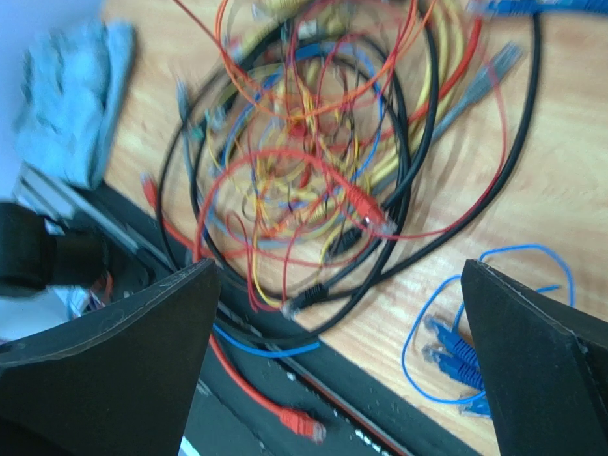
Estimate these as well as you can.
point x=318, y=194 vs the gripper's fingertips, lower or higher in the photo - higher
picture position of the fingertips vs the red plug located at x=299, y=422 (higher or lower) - higher
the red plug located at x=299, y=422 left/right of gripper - left
